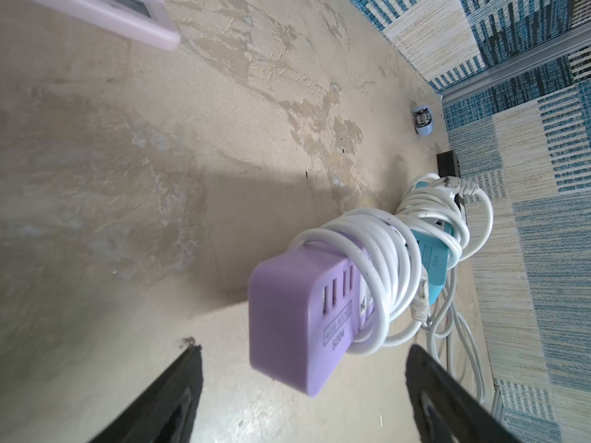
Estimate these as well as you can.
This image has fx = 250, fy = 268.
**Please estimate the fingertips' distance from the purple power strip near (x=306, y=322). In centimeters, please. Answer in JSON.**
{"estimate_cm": 1.4}

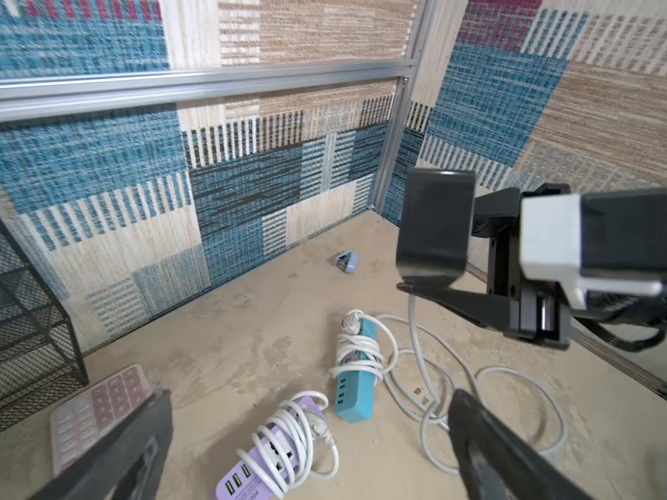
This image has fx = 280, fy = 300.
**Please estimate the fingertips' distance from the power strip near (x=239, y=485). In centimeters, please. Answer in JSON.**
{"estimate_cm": 30.4}

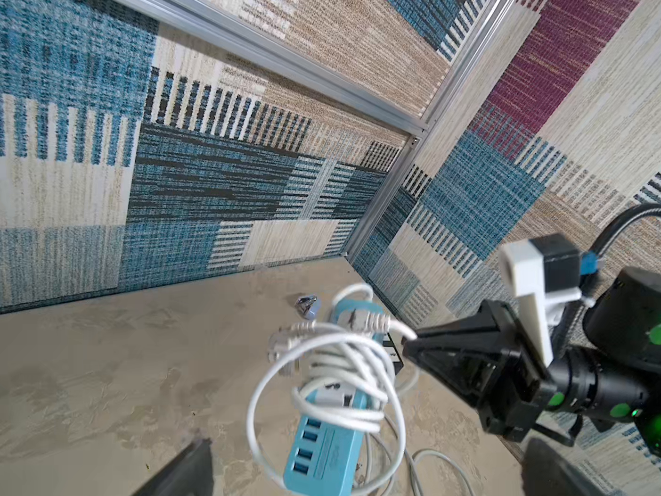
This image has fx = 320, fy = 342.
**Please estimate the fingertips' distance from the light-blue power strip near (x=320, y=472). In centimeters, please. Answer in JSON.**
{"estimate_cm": 15.6}

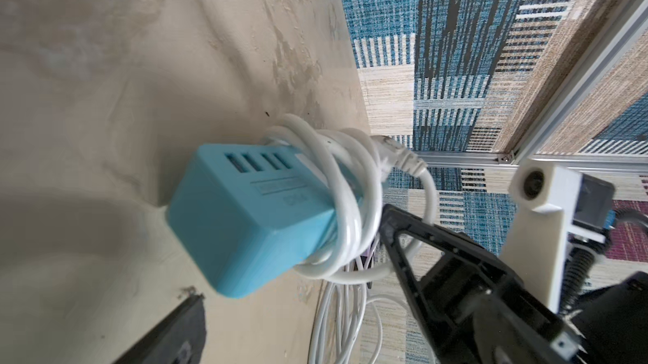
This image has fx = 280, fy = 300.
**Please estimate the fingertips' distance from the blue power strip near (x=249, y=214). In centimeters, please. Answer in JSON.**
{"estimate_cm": 4.4}

